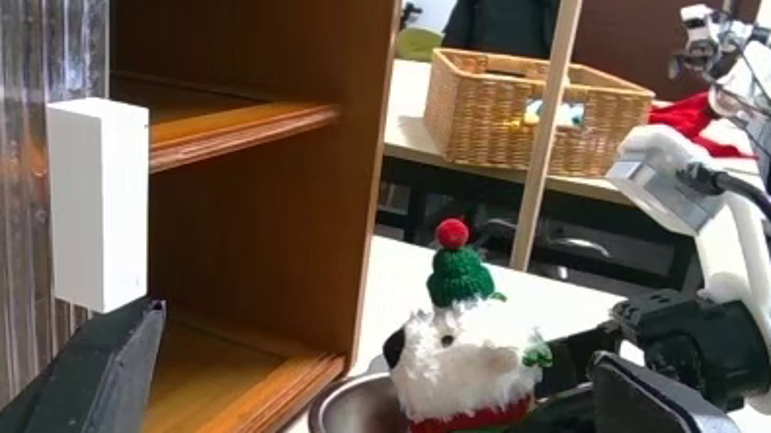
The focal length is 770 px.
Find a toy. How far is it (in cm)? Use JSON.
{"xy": [469, 357], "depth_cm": 33.1}
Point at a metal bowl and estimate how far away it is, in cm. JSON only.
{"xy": [356, 416], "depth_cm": 41.3}
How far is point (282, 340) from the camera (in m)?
0.494
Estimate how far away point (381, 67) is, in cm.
40.4
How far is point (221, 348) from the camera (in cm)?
48.4
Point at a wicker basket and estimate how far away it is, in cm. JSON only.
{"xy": [481, 92], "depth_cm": 112.2}
